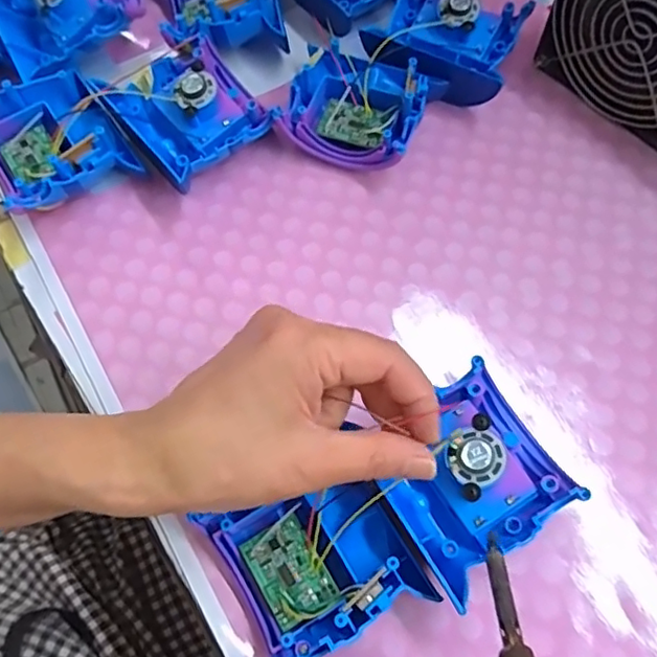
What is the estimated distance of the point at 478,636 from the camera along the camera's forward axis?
286mm

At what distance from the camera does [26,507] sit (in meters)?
0.24

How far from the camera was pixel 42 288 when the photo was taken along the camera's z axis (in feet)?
1.20

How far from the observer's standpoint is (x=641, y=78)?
0.38m

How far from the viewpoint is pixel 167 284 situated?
0.36 metres

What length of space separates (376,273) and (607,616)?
0.21m

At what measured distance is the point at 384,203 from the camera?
0.39m

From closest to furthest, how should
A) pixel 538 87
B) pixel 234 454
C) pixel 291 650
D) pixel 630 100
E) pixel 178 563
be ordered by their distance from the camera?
pixel 234 454
pixel 291 650
pixel 178 563
pixel 630 100
pixel 538 87

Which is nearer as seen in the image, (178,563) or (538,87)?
(178,563)

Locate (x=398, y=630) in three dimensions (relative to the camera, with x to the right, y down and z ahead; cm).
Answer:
(3.3, 14.2, 29.1)

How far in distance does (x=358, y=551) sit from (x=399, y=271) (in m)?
0.16

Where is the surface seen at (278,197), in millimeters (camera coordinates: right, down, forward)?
(-31, -82, 387)

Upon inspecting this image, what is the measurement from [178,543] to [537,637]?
0.570 feet

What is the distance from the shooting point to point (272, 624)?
274 mm

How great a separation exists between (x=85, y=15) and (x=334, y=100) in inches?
6.47

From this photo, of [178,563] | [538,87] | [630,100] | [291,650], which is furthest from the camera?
[538,87]

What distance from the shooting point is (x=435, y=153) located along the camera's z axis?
0.40 m

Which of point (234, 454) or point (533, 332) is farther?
point (533, 332)

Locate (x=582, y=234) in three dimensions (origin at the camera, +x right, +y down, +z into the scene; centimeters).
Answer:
(15.4, -5.7, 37.6)

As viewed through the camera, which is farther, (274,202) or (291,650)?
(274,202)

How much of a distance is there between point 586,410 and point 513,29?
0.26 metres

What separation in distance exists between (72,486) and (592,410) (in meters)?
0.26

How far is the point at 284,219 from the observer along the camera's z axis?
0.38 metres
